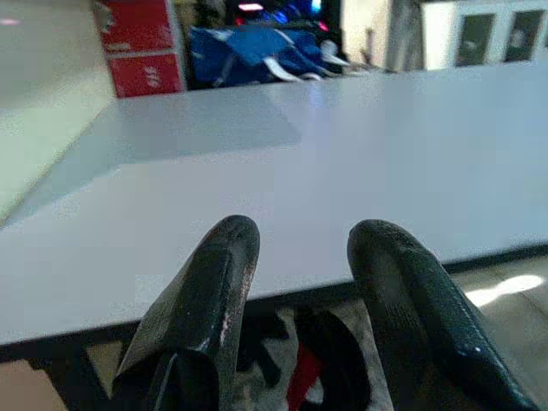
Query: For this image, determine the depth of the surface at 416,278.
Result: 6.8 cm
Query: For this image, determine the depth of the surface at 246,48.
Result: 93.0 cm
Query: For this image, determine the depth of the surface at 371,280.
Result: 8.8 cm
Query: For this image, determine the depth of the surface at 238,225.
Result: 9.3 cm
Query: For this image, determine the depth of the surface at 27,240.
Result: 30.4 cm
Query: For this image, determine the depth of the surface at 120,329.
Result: 21.6 cm
